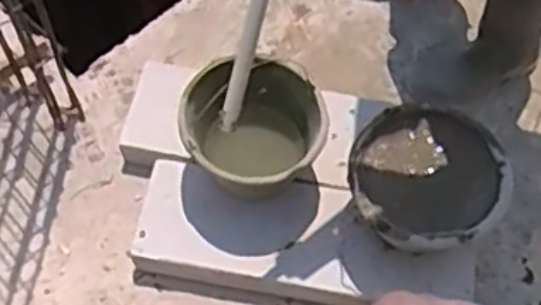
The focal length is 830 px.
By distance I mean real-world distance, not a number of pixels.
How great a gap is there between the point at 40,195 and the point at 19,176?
6.1 centimetres

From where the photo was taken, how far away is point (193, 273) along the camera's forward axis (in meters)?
1.434

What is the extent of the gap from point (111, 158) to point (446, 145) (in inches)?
24.44

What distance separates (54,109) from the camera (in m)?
1.590

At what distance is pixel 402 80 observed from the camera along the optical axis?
5.467ft

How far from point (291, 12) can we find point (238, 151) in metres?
0.442

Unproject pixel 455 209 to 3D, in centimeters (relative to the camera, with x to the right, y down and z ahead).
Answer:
(29.0, 9.0, 131.4)

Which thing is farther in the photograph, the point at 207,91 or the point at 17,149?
the point at 17,149

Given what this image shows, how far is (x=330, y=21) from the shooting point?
1.721 m

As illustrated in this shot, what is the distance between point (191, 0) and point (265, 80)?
468 mm

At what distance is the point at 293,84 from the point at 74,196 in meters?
0.483

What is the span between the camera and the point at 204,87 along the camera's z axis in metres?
1.350

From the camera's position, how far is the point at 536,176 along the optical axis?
1547mm

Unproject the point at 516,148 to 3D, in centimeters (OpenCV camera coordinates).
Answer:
(46.5, -0.7, 159.0)

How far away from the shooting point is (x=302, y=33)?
67.84 inches

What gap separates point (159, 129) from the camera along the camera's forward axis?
5.029 ft

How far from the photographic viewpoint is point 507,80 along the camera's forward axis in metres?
1.622

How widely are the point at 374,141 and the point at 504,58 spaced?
38.3 centimetres

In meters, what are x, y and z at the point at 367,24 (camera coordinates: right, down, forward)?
(0.198, -0.261, 1.714)

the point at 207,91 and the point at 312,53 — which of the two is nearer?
the point at 207,91
